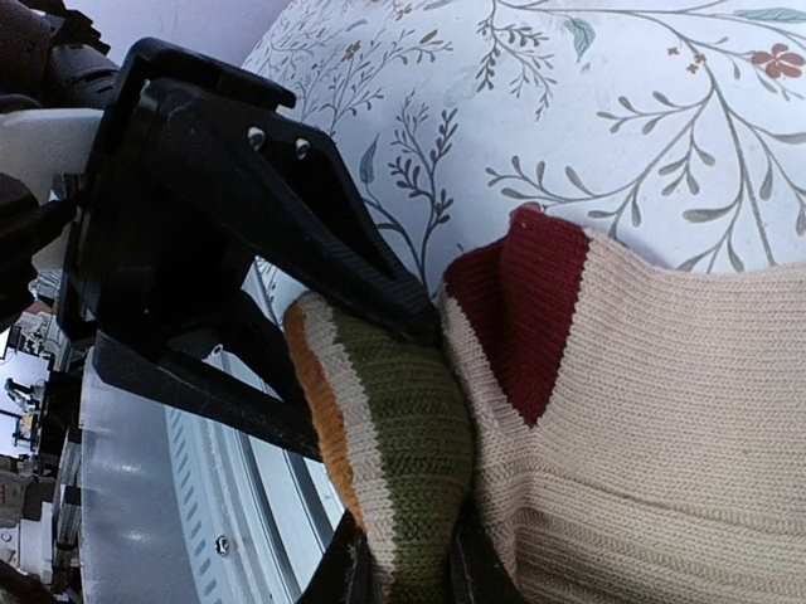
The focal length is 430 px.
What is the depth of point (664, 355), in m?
0.075
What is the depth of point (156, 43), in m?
0.084
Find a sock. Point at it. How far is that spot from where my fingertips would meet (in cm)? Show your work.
Where the fingertips would meet: pixel (410, 518), depth ≈ 9.3 cm
Sock: pixel (384, 395), depth ≈ 8.3 cm
Forward = object depth - fingertip depth = 8.3 - 9.3 = -1.0 cm
Right of the fingertips ≈ -0.5 cm
Down from the fingertips ≈ -3.3 cm
Straight-line distance = √(forward² + right² + down²) = √((-1.0)² + (-0.5)² + (-3.3)²) = 3.5 cm
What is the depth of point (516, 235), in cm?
10.0
